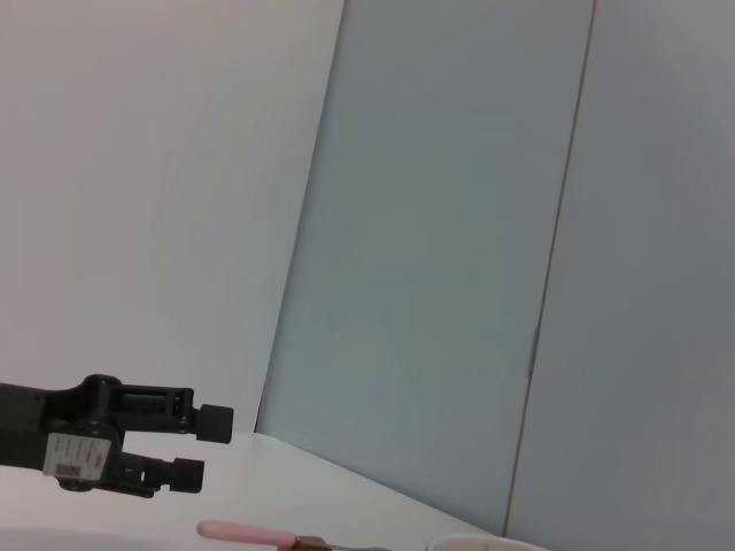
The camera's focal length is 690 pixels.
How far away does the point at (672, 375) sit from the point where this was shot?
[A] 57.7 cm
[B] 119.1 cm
A

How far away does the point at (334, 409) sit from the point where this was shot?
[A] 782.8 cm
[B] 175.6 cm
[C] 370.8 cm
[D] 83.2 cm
D

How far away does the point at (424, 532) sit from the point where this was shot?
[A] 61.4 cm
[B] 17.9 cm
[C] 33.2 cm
A

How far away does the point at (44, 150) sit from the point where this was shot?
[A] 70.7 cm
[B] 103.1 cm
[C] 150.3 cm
A

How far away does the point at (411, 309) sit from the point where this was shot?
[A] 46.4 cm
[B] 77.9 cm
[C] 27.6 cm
B

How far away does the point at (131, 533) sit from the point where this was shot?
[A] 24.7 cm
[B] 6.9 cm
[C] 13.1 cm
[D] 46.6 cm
D

